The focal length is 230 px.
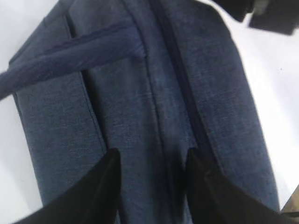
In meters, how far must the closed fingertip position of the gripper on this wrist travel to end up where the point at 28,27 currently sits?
0.227

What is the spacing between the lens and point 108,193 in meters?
0.090

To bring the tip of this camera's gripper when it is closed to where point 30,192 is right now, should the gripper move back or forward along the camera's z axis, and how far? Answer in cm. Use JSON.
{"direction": "forward", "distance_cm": 12.0}

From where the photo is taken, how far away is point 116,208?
0.105m

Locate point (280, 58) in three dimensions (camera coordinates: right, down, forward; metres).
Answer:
(0.290, -0.101, 0.514)

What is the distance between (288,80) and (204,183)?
52.7 cm

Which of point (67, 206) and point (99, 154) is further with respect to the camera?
point (99, 154)

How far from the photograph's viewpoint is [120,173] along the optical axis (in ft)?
0.371

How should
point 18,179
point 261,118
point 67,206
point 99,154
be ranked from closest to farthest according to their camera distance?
point 67,206
point 99,154
point 18,179
point 261,118

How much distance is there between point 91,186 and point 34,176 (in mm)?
196

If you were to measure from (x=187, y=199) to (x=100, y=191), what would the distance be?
5.0 centimetres

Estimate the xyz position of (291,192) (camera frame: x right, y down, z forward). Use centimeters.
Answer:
(28.2, 17.4, 46.1)

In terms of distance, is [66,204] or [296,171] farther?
[296,171]

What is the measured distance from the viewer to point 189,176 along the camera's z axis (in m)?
0.109

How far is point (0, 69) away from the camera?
0.238 m

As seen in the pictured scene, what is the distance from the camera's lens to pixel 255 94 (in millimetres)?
452

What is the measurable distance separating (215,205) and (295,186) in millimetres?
502

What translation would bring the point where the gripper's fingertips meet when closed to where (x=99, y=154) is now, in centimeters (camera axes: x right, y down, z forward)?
(-3.4, -0.4, 2.3)

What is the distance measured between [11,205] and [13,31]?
0.180m

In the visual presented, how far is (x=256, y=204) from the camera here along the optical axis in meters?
0.071

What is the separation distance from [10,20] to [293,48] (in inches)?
22.70

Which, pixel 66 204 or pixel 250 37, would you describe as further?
pixel 250 37

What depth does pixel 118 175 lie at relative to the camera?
0.354 feet

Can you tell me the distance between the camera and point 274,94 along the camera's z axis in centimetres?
48.7

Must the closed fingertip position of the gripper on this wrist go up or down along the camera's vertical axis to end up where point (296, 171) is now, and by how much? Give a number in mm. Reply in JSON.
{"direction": "down", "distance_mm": 103}

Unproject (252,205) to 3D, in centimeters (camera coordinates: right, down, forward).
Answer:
(3.1, 3.0, 6.9)

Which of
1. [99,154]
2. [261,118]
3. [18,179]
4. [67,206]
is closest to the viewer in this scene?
[67,206]
